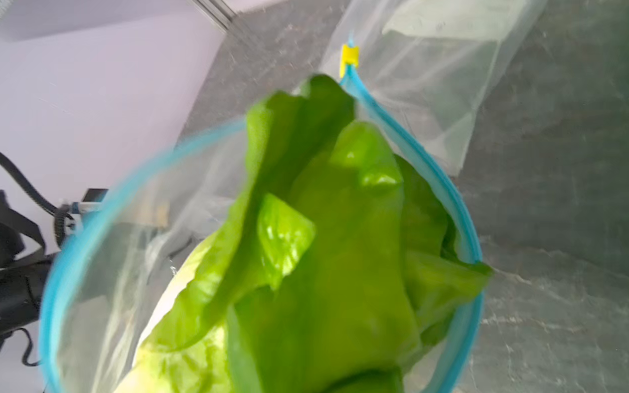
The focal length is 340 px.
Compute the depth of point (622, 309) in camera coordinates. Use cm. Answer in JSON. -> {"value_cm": 19.5}
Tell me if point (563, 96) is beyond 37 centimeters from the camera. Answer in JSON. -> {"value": false}
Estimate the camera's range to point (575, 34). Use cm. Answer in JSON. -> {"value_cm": 26.2}
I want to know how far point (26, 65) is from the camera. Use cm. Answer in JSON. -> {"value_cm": 50.8}
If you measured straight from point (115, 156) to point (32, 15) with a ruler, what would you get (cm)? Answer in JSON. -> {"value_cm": 23.1}
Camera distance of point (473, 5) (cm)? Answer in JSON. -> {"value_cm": 32.7}
